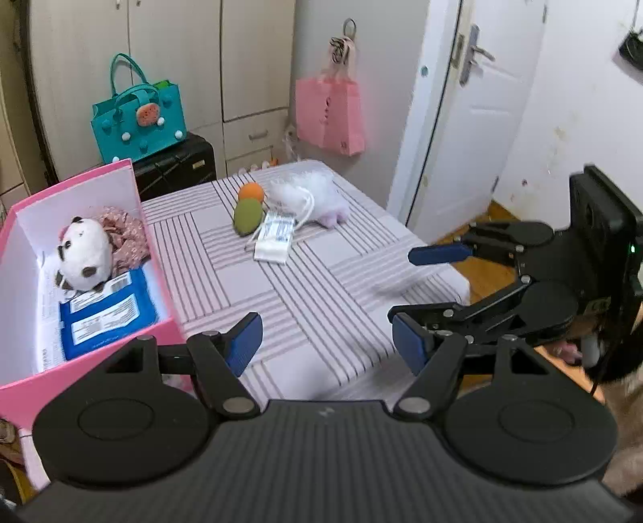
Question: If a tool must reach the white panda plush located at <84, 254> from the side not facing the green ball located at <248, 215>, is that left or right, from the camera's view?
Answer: left

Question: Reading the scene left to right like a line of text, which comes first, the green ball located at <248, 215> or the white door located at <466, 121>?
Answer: the green ball

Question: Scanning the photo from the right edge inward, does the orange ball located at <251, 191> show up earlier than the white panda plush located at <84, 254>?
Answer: yes

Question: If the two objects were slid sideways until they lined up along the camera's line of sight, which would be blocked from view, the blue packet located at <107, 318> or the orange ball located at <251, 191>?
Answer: the orange ball

